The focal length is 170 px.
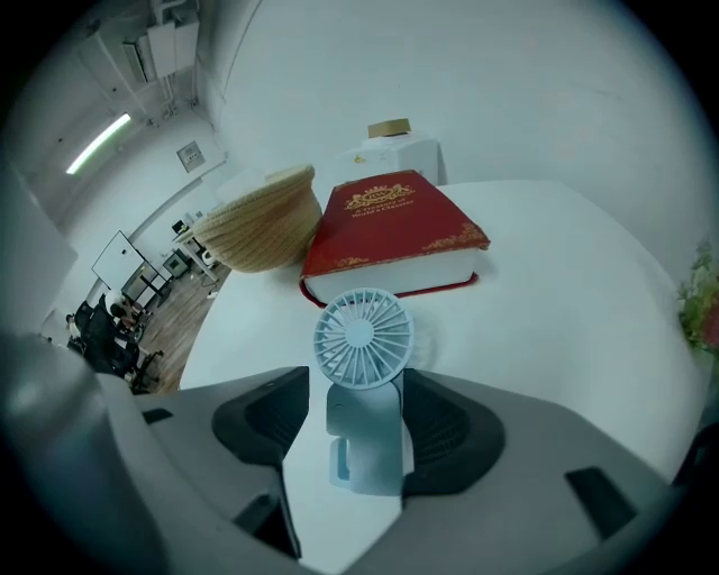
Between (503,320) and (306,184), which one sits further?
(306,184)

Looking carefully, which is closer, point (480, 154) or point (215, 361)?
point (215, 361)

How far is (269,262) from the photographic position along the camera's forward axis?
20.0 cm

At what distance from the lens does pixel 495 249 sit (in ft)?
0.660

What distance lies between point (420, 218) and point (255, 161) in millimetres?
2440

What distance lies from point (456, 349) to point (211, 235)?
0.897ft

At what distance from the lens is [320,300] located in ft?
0.653

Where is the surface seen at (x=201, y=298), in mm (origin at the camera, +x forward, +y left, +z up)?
(1833, 2162, -176)

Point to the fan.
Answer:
(362, 338)

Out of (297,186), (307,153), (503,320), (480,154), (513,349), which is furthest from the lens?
(307,153)

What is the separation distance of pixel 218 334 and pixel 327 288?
0.692ft

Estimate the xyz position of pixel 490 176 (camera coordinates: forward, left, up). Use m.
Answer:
(0.484, -0.492, 0.409)

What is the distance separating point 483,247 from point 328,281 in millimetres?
163

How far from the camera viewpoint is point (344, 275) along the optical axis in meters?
0.171

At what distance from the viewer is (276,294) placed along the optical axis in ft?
0.811

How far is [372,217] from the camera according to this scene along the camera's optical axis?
21.9 centimetres

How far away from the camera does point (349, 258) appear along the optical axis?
17.4 centimetres

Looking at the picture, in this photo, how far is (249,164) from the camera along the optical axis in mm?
1746
